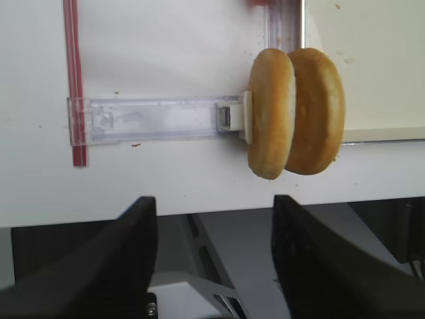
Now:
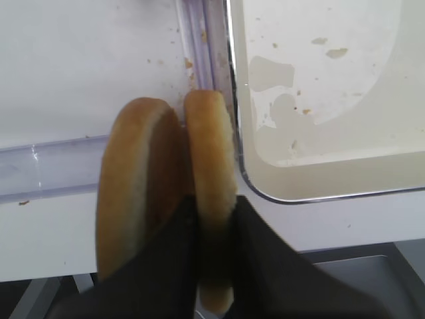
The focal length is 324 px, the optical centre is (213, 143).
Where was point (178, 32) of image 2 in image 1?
[264, 38]
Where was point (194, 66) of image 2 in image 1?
hidden
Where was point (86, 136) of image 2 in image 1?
[195, 96]
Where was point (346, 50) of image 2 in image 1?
[354, 59]
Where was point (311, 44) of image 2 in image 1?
[336, 53]
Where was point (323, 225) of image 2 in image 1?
[340, 182]
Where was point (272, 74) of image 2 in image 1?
hidden
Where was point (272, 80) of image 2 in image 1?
hidden
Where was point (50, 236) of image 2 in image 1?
[147, 176]
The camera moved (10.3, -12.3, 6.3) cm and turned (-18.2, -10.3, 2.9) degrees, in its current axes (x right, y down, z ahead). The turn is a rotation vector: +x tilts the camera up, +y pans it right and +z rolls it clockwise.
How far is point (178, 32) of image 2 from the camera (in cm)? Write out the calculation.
In image 1: (264, 38)
Lens distortion: small
Corrected for the turn = (264, 38) rotated by (18.2, 10.3, -2.9) degrees = (332, -109)
Parallax in x = 332 - 178 = 154 px
Pixels from centre = 332 - 213 = 119 px
Depth = (focal length × move right - pixels from centre × move ahead) / parallax = (324 × 10.3 - 119 × 6.3) / 154 = (3337.2 - 749.7) / 154 = 2587.5 / 154 = 16.8 cm
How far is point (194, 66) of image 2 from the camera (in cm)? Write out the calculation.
In image 1: hidden, so can't triangulate
Depth by eye ≈ 17.5 cm
